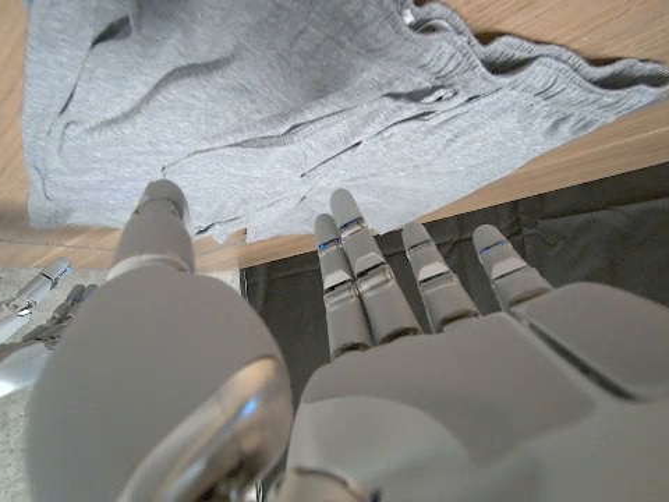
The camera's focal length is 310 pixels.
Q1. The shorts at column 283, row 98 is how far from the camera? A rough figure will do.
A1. About 24 centimeters

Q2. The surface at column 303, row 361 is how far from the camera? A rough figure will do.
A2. About 84 centimeters

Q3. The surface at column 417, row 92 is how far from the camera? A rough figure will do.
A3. About 25 centimeters

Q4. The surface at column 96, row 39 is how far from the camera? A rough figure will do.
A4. About 17 centimeters

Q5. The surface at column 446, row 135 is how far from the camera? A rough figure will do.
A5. About 30 centimeters

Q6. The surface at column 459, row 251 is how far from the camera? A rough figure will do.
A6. About 65 centimeters

